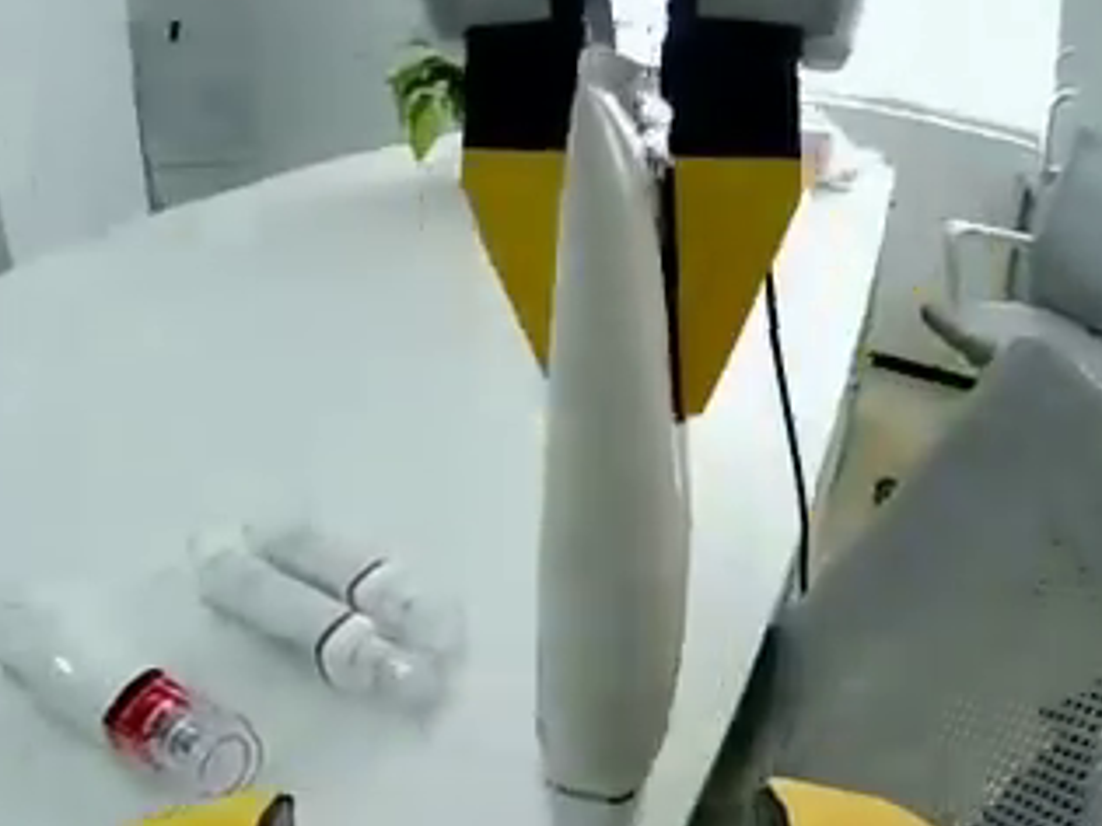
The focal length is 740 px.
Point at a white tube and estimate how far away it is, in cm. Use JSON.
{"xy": [610, 477], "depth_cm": 12.1}
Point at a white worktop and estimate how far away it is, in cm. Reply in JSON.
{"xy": [61, 449], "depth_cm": 47.5}
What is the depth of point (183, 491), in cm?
42.9
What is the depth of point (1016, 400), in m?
0.219
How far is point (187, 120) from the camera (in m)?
3.113
